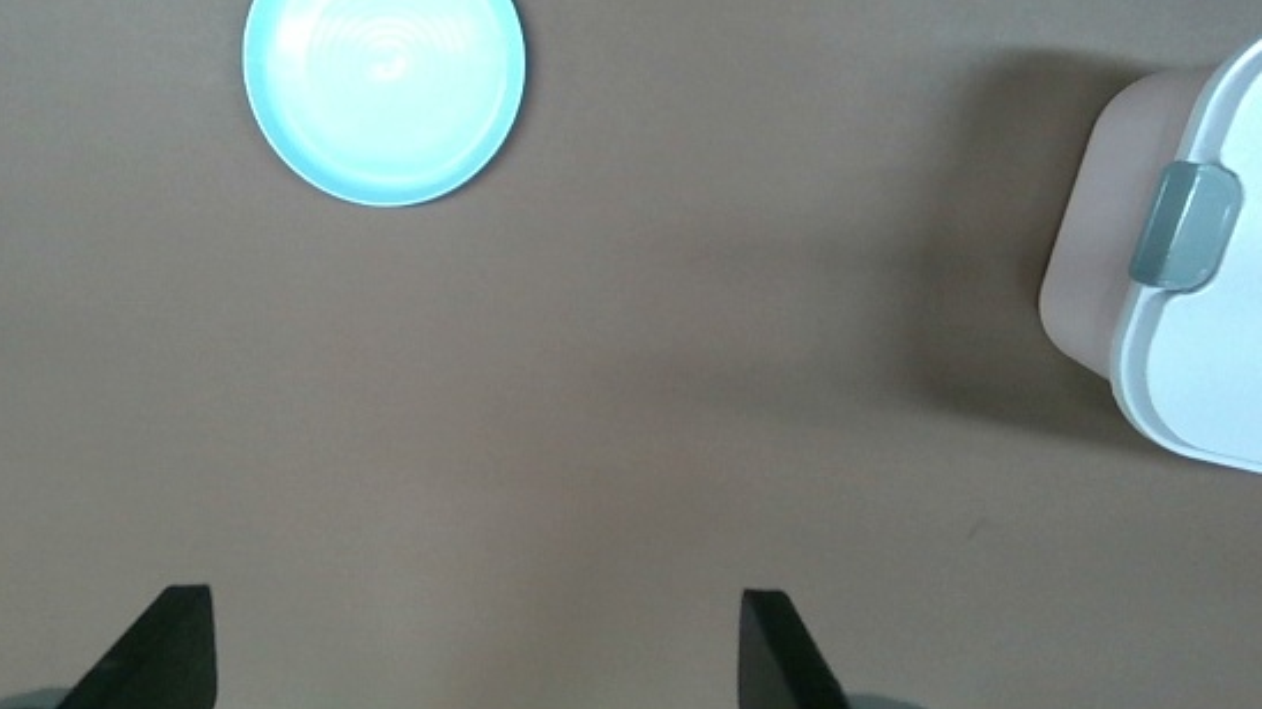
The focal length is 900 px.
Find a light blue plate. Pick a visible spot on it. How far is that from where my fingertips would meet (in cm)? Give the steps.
Where the fingertips would meet: at (476, 639), depth ≈ 16.4 cm
Light blue plate: at (383, 40), depth ≈ 58.4 cm
Forward = object depth - fingertip depth = 58.4 - 16.4 = 42.0 cm
Right of the fingertips ≈ -8.7 cm
Down from the fingertips ≈ -23.4 cm
Straight-line distance = √(forward² + right² + down²) = √(42.0² + (-8.7)² + (-23.4)²) = 48.9 cm
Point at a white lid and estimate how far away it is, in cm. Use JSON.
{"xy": [1187, 344], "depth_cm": 46.4}
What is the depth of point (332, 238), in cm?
62.4
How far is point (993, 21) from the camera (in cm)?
58.0
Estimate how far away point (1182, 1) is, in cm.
57.3
